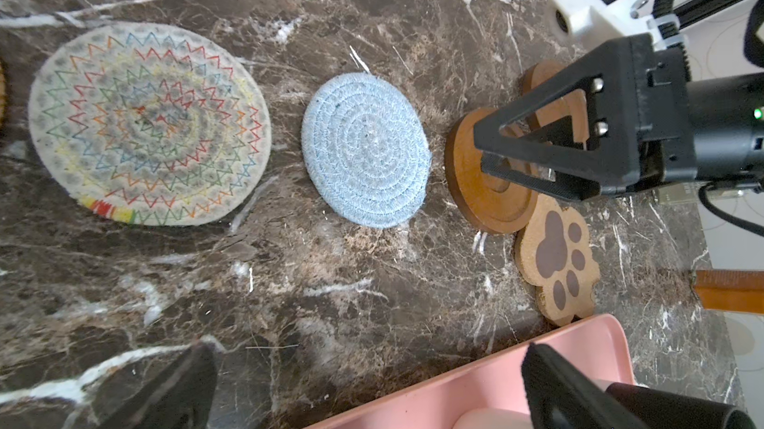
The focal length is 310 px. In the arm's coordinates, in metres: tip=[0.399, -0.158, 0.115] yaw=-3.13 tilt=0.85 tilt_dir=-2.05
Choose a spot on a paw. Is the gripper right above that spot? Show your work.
Paw: at (557, 263)
Where the gripper would land: (282, 322)
Error right in the image ≈ 0.267 m
Error up in the image ≈ 0.034 m
Image right, in the arm's axes = (cos(yaw), sin(yaw)) = (cos(-3.13), sin(-3.13)) = (-1.000, -0.012)
Image up, in the arm's axes = (-sin(yaw), cos(yaw)) = (0.012, -1.000)
Move = error right * image right + error up * image up = 0.267 * (-1.000, -0.012) + 0.034 * (0.012, -1.000) = (-0.267, -0.037) m
Goal = tip + move = (0.399, -0.158) + (-0.267, -0.037) = (0.132, -0.195) m
Distance to move = sqrt((-0.267)^2 + (-0.037)^2) = 0.270 m
Lined up (within 0.02 m)? 0.270 >= 0.02, so no
